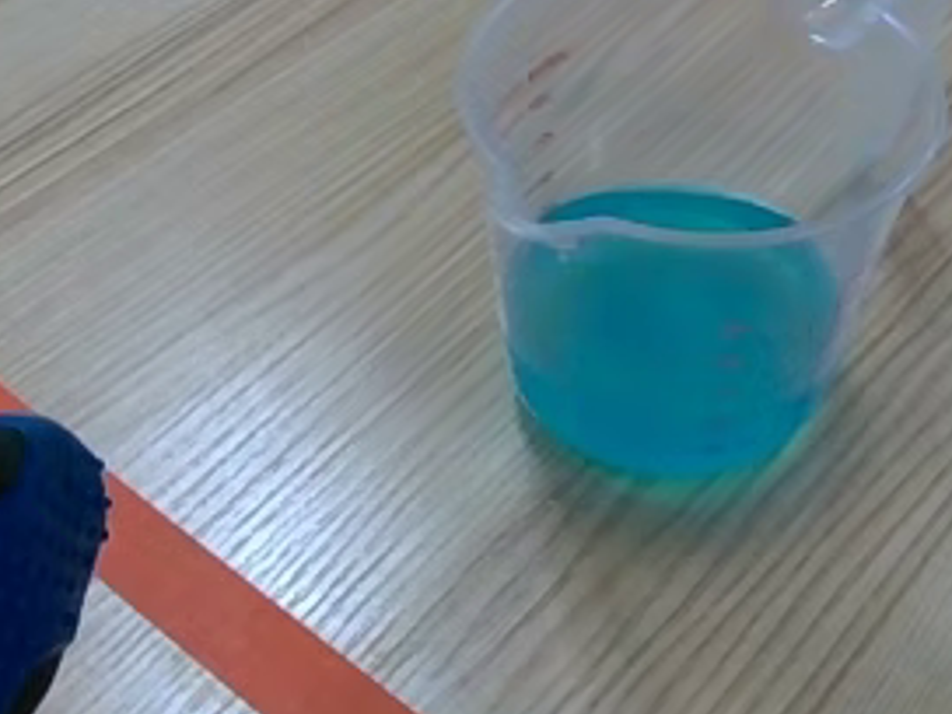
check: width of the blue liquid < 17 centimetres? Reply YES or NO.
YES.
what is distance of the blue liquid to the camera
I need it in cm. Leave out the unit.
27.6
